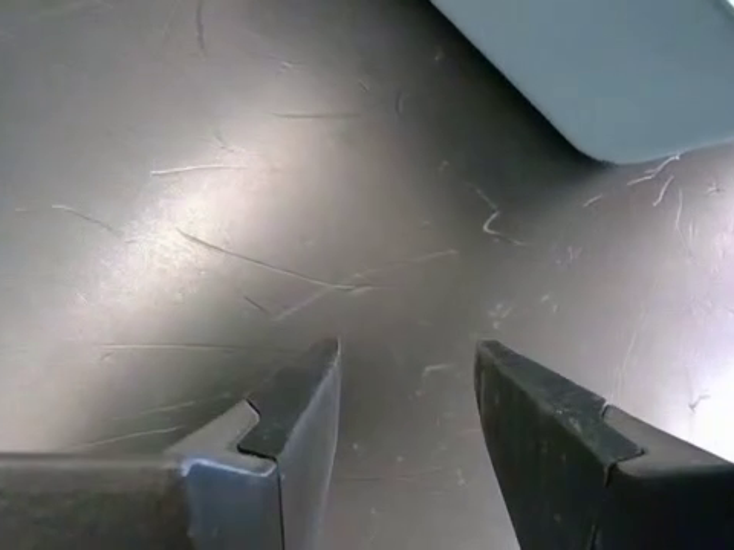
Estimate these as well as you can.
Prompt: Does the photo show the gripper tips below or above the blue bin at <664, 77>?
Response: below

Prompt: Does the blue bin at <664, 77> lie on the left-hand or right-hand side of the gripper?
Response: right

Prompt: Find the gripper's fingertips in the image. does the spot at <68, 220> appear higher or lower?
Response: higher

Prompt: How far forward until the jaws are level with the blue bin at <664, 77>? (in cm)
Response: 4.2 cm

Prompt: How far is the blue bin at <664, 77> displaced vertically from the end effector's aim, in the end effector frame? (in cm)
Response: up 6.1 cm

